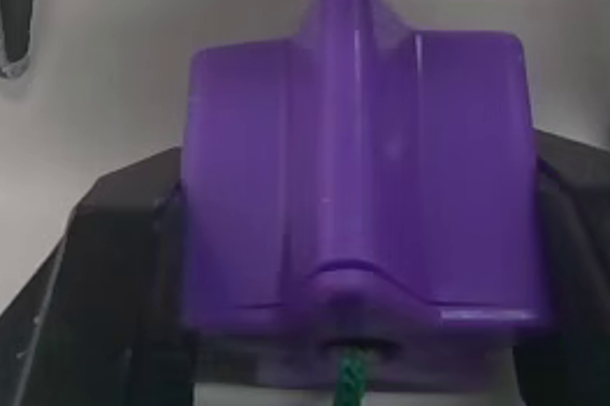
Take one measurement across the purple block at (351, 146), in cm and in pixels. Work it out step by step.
Physical span ~ 3.1 cm
Opposite edges: (184, 146), (534, 146)
Apparent span = 534 - 184 = 350 px
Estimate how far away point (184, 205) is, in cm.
8.0
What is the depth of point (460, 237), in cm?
7.5
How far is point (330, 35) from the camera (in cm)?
8.0
